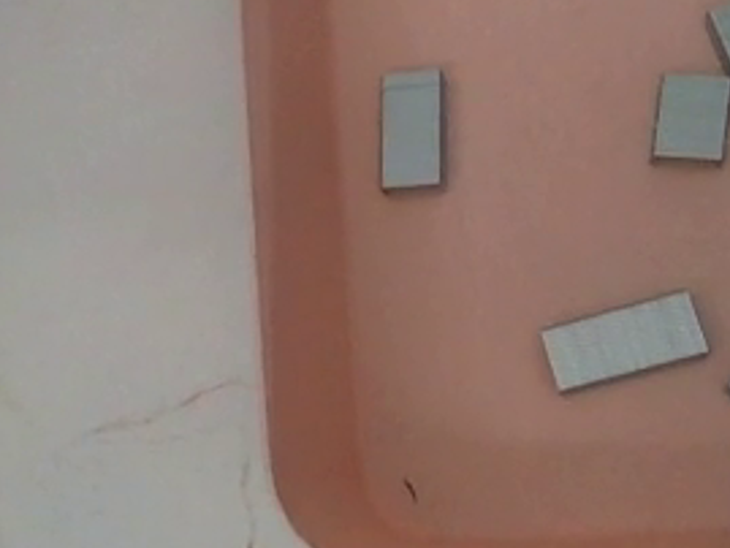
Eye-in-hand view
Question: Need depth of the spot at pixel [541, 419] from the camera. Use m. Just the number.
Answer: 0.211

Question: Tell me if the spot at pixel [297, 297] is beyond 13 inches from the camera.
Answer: no

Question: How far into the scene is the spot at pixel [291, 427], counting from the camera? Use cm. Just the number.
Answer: 18.6

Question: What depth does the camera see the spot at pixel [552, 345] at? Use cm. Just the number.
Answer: 20.9

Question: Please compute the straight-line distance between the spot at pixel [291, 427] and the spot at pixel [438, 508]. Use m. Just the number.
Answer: 0.041

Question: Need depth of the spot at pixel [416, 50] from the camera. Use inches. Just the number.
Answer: 9.2

